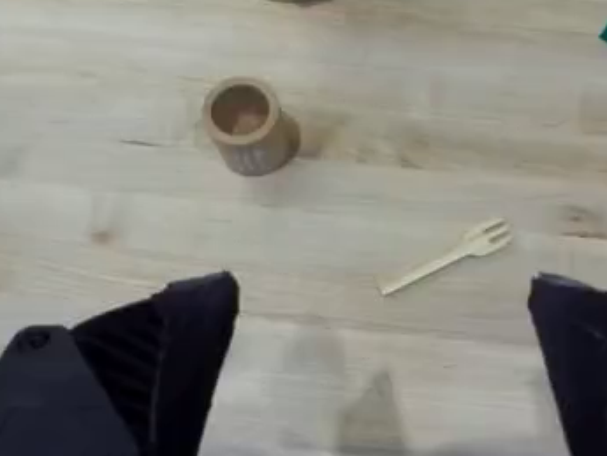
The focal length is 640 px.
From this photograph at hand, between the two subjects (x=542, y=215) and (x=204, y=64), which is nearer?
(x=542, y=215)

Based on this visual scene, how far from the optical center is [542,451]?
0.435m

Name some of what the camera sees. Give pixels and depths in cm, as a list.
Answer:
- fork (447, 259): 48.5 cm
- cup (243, 122): 52.2 cm

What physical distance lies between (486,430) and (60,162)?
15.73 inches

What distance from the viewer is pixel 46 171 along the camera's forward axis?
55.7 cm

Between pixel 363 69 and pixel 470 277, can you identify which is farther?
pixel 363 69

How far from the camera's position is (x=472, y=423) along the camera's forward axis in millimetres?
448

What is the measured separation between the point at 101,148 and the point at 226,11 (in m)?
0.164

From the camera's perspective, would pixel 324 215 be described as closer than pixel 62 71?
Yes

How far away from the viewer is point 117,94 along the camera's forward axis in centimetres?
57.4

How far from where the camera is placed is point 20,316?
51.7 centimetres

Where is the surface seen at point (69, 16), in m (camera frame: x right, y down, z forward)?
(-0.206, -0.188, 0.608)

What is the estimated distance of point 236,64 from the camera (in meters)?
0.572

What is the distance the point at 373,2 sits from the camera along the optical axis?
57.8 cm

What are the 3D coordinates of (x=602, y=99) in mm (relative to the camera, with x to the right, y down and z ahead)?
(253, -109, 521)

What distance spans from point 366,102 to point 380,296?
0.553 feet

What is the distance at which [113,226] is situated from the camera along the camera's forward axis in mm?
534

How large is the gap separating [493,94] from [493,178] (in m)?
0.078
